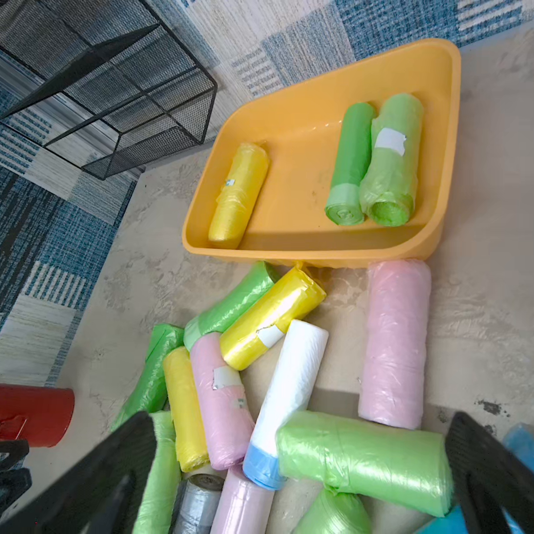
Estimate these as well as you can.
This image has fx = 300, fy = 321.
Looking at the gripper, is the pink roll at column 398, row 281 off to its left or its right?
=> Right.
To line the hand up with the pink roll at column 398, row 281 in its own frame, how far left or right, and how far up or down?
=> 8.8 centimeters to the right and 4.5 centimeters down.
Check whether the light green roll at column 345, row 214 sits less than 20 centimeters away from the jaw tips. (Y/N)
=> N.
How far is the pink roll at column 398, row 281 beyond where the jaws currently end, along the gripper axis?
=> 17.5 centimeters.
